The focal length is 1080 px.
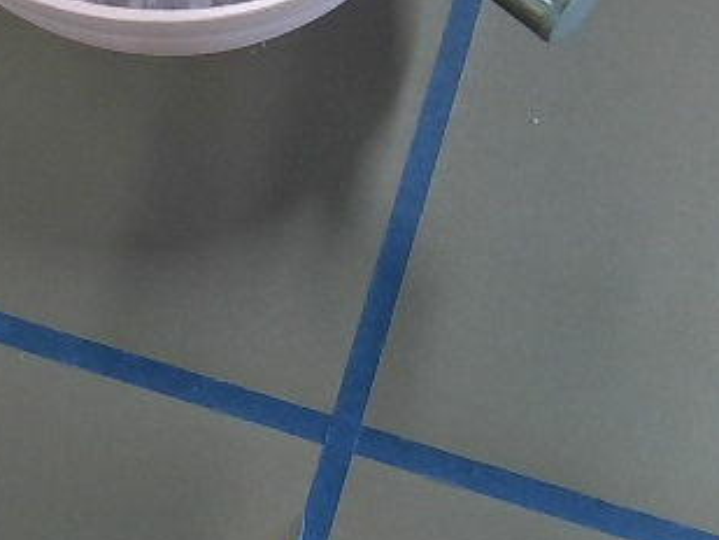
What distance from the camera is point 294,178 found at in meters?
0.368

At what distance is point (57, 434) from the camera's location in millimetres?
342

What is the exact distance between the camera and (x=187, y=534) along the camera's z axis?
34.2 centimetres

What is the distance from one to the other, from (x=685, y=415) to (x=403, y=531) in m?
0.102

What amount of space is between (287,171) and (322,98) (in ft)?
0.095

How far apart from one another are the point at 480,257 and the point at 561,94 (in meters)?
0.066

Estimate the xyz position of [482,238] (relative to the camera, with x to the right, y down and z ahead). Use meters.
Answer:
(0.041, -0.011, 0.374)

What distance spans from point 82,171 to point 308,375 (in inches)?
4.07

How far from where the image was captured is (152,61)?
0.369 meters

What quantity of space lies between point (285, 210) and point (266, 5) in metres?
0.097

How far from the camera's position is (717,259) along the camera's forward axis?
38.3cm

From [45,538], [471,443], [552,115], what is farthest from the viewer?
[552,115]

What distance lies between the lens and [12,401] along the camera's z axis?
0.342 metres

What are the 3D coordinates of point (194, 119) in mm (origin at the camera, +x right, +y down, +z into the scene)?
(-57, -52, 367)

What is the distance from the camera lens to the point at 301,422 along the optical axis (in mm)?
353

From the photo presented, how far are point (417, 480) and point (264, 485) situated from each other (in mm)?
50

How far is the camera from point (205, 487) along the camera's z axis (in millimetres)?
345

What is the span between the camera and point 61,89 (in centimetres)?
36.3

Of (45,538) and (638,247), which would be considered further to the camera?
(638,247)

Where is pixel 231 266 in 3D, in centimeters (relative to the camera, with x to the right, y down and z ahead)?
(-4.3, -0.1, 36.0)

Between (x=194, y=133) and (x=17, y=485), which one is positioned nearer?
(x=17, y=485)

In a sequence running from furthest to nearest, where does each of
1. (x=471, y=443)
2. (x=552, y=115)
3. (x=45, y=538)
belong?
(x=552, y=115)
(x=471, y=443)
(x=45, y=538)
